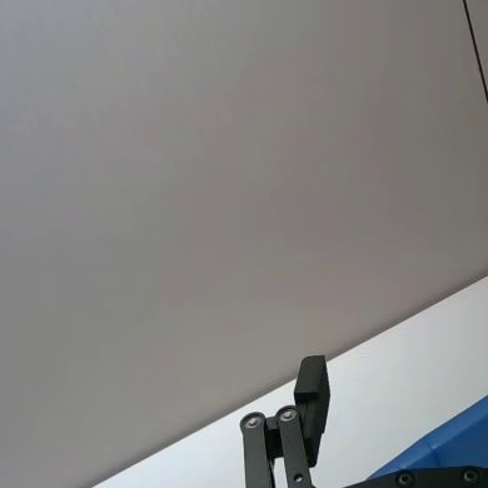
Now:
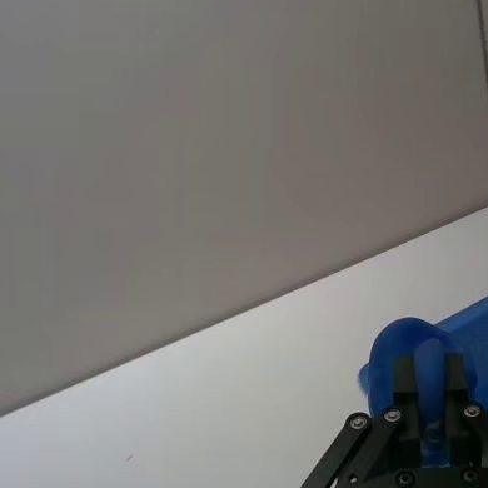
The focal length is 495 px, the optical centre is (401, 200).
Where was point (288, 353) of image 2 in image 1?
hidden
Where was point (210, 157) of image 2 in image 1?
[210, 242]
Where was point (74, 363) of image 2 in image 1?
[80, 469]
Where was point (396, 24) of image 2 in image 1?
[392, 89]
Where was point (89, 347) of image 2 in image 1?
[95, 450]
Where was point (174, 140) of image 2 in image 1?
[172, 230]
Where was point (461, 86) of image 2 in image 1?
[467, 144]
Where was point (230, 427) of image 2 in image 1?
out of view
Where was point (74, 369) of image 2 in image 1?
[80, 475]
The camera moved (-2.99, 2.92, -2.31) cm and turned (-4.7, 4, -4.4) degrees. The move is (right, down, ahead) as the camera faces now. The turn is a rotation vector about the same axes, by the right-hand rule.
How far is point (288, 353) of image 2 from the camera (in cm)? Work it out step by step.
Same point in image 1: hidden, so can't triangulate
Depth by eye ≈ 44.9 cm
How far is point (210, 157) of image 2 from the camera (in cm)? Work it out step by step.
Same point in image 1: (210, 242)
Lens distortion: small
Without the rotation = (210, 242) rotated by (4.7, -4, 4.4) degrees = (168, 185)
Parallax in x = 168 − 210 = -42 px
Pixels from centre = 168 − 401 = -233 px
Depth = (focal length × move right − pixels from centre × move ahead) / parallax = (495 × (-2.99) − (-233) × (-2.31)) / (-42) = (-1480.05 − 538.23) / (-42) = -2018.28 / (-42) = 48.1 cm
